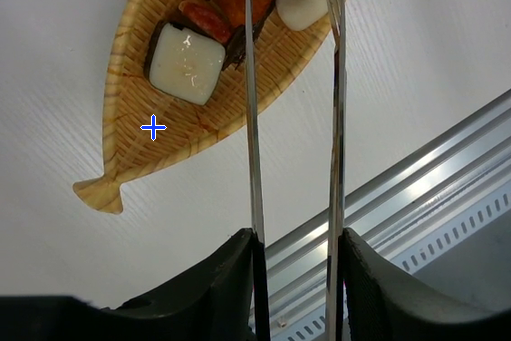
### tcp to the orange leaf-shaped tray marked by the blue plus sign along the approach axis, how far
10.6 centimetres.

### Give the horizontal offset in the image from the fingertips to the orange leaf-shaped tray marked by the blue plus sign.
9.8 centimetres left.

